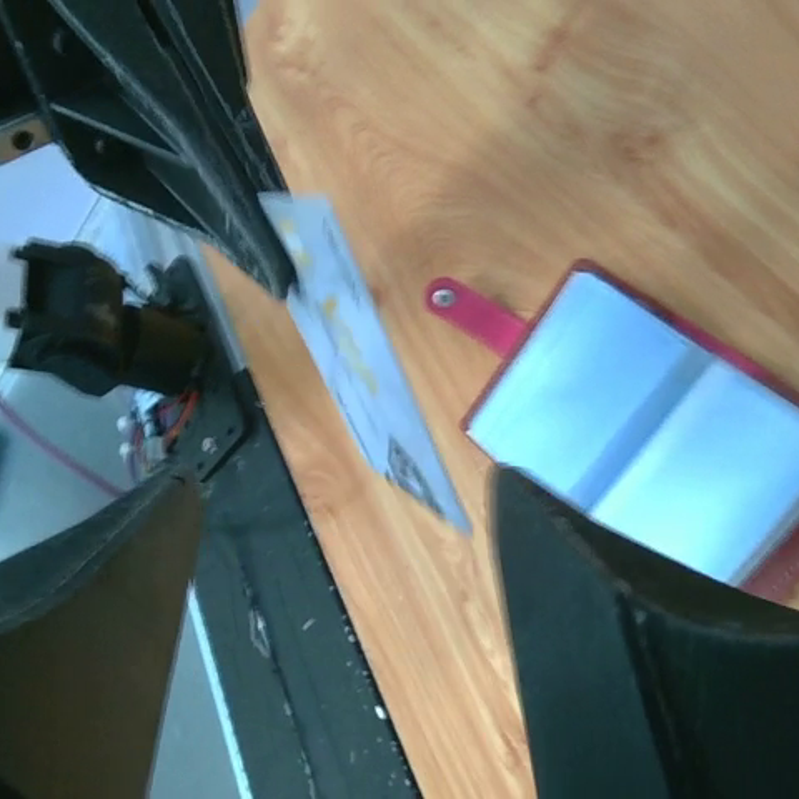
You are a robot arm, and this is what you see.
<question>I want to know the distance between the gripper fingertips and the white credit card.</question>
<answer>4.3 cm</answer>
